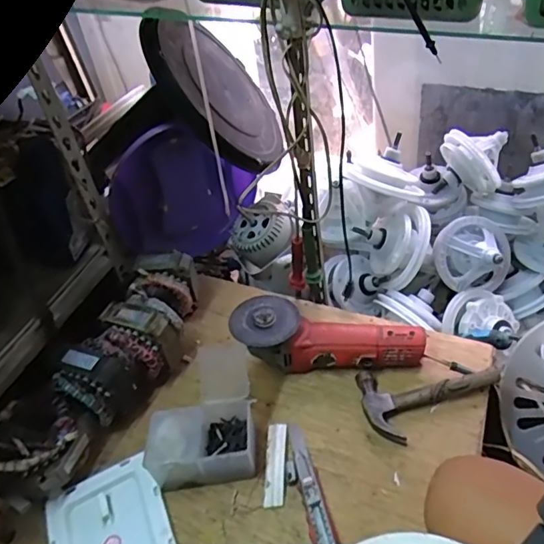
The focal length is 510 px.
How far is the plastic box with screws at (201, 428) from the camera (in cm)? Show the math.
Opposite edges: (203, 346), (203, 484)
Actual size ≈ 18.0 cm
Apparent size = 484 - 346 = 138 px
Depth = focal length · actual size / apparent size = 510 · 18.0 / 138 = 66.5 cm
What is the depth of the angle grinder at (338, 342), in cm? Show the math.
Opposite edges: (227, 321), (418, 365)
Actual size ≈ 29.1 cm
Apparent size = √((418 - 227)² + (365 - 321)²) = 196 px
Depth = focal length · actual size / apparent size = 510 · 29.1 / 196 = 75.7 cm
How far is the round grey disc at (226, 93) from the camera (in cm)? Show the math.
Opposite edges: (143, 17), (275, 160)
Actual size ≈ 32.9 cm
Apparent size = √((275 - 143)² + (160 - 17)²) = 195 px
Depth = focal length · actual size / apparent size = 510 · 32.9 / 195 = 86.0 cm
